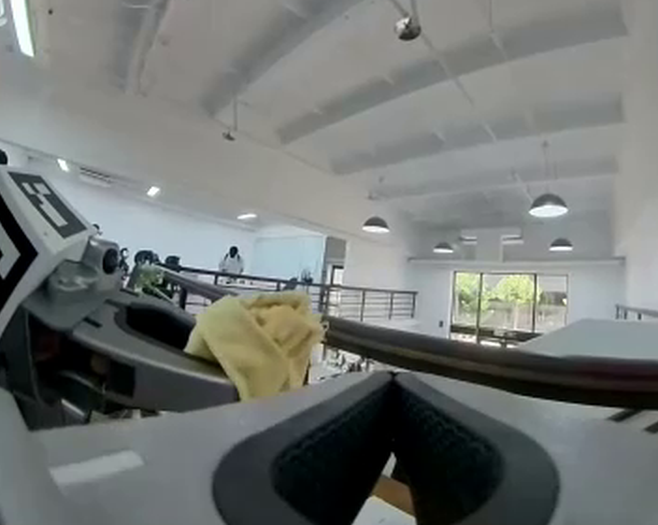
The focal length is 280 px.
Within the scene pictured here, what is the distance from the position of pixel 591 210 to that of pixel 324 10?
20.022 ft

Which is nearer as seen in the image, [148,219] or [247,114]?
[247,114]

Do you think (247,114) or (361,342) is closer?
(361,342)

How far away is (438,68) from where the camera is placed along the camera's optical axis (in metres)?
2.851

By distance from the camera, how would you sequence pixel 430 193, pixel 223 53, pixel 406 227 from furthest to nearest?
pixel 406 227 > pixel 430 193 > pixel 223 53

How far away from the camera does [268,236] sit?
20.525 feet

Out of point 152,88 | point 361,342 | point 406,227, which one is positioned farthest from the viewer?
point 406,227

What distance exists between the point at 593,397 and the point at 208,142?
19.134 ft

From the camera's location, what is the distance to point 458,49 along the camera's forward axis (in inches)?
97.11

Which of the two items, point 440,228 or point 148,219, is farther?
point 440,228

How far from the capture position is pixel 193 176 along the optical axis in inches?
190.96

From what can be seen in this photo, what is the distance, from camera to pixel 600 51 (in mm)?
1630

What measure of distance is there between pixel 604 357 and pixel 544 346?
5.127 feet

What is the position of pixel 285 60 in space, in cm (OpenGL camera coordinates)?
(-64.4, 242.5, -300.3)

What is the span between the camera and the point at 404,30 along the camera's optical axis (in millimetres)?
1583

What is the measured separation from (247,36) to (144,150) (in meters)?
2.782

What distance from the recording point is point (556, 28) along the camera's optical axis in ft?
5.619

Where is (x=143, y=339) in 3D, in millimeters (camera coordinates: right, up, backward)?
(-111, -46, -159)

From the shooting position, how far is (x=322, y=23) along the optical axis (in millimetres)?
2335

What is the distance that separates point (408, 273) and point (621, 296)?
461.9 centimetres

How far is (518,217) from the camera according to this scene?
5.150 metres

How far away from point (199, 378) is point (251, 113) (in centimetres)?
534.8

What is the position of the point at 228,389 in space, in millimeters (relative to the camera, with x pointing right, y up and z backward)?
(-60, -74, -162)
